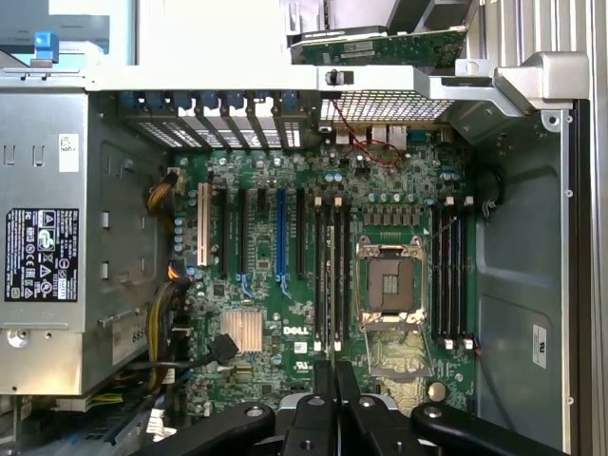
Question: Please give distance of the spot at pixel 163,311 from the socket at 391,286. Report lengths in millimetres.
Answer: 227

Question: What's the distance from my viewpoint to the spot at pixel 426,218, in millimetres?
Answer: 399

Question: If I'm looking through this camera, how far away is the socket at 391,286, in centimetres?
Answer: 39.7

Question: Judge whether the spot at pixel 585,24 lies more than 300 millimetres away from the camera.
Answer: Yes.

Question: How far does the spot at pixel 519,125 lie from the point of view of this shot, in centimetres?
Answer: 28.6

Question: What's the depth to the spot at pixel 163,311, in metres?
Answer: 0.317

